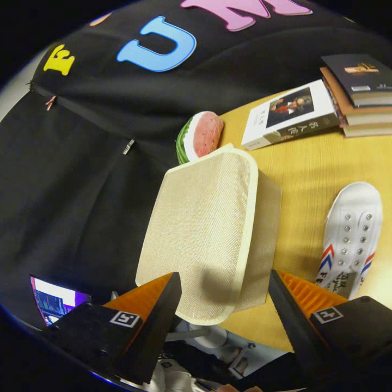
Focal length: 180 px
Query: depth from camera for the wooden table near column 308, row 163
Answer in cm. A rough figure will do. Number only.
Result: 33
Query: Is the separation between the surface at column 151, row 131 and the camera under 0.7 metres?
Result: no
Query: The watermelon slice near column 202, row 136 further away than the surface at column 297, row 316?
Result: yes
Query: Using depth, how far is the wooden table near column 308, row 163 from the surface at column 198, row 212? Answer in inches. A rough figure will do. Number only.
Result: 11
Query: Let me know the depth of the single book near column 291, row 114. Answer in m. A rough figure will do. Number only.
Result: 0.33
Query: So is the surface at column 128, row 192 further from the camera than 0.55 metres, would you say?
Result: yes
